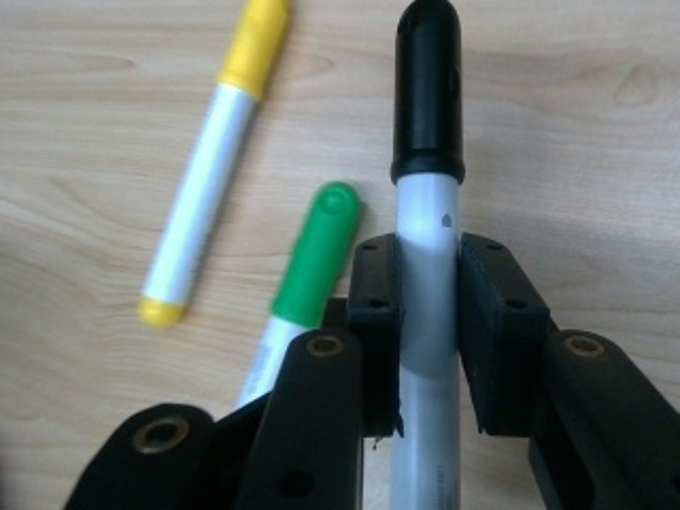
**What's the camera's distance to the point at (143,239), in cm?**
The camera is 19.0 centimetres from the point at (143,239).

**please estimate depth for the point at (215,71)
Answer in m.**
It's roughly 0.195 metres from the lens.

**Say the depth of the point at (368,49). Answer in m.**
0.170 metres.

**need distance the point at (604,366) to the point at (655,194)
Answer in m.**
Approximately 0.088 metres.

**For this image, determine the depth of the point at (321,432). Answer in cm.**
I'd estimate 5.6 centimetres.

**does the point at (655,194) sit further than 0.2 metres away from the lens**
No.

